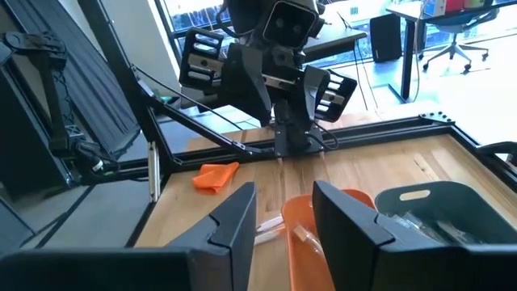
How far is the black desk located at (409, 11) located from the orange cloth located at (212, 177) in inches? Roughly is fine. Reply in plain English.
In the real scene, the black desk located at (409, 11) and the orange cloth located at (212, 177) are separated by 92 inches, point to point.
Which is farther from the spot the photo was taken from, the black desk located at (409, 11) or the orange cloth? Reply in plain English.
Seen from the camera, of the black desk located at (409, 11) and the orange cloth the further one is the black desk.
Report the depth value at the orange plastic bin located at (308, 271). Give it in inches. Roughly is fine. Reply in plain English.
The distance from the camera to the orange plastic bin located at (308, 271) comes out to 16 inches.
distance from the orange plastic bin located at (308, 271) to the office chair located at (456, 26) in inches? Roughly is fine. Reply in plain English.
A straight line from the orange plastic bin located at (308, 271) to the office chair located at (456, 26) would be 138 inches long.
